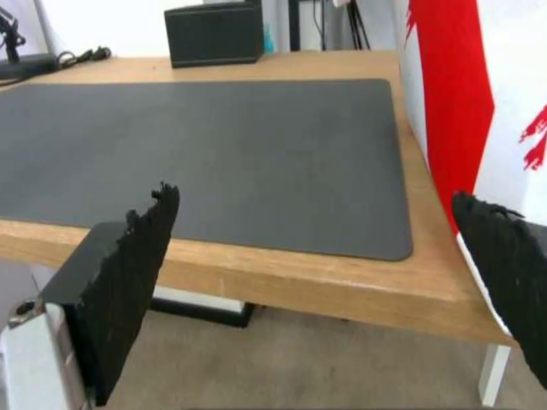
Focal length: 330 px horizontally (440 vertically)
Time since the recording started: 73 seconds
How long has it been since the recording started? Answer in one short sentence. It has been 73 seconds since the recording started.
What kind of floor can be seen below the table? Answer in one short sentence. The floor is a plain brownish-grey surface.
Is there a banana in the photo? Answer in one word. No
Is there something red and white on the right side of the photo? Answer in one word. Yes
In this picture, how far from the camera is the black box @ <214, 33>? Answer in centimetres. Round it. 73 cm
